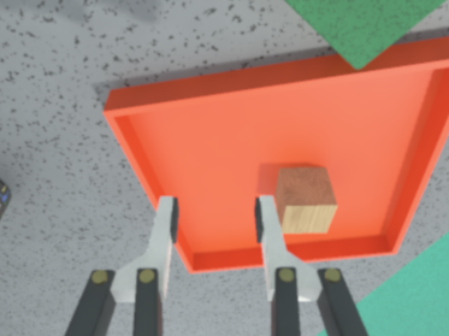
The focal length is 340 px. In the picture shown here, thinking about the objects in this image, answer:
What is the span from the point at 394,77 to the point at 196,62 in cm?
13.3

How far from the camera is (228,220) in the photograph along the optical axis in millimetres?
354

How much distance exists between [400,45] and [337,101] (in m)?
0.05

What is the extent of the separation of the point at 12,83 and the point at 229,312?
1.525 ft

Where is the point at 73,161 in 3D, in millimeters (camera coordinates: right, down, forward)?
(-129, -5, 289)

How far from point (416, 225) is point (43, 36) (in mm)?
389

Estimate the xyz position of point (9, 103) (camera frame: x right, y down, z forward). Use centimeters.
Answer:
(-15.4, -4.6, 24.3)

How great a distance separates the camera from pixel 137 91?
0.23 metres

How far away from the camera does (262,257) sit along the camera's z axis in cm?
38.9

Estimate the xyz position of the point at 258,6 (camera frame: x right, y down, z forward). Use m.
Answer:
(0.019, -0.093, 0.198)

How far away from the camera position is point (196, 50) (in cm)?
21.7

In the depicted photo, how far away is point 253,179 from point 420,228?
0.21 meters

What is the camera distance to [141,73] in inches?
8.97

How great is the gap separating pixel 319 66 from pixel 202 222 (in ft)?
0.66

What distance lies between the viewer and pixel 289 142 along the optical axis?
0.900 ft

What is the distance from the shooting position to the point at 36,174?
299 millimetres

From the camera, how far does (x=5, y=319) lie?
22.07 inches

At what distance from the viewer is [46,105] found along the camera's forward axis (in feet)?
0.81
